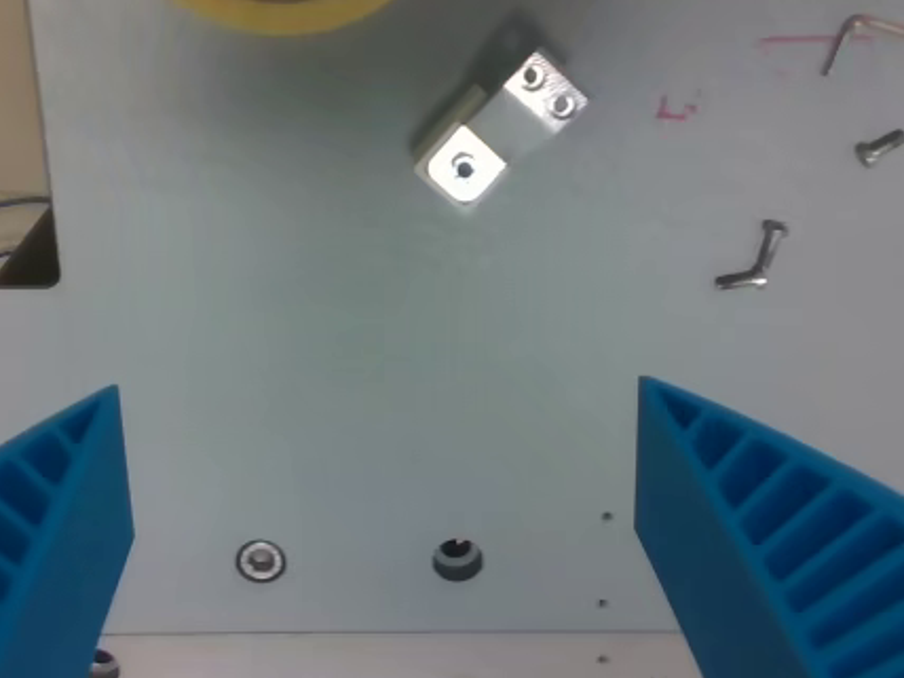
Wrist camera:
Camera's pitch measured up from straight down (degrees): 24
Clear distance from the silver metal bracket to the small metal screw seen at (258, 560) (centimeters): 14.8
